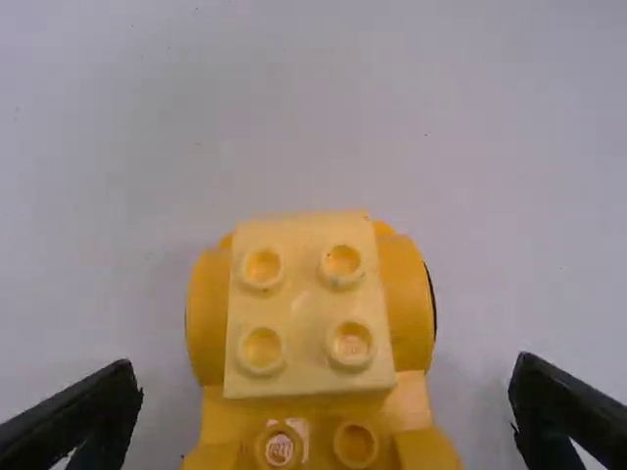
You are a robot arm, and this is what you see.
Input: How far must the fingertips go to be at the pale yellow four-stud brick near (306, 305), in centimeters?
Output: 2.7
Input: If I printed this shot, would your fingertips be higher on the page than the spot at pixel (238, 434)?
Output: yes
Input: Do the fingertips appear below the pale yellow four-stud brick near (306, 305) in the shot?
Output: yes
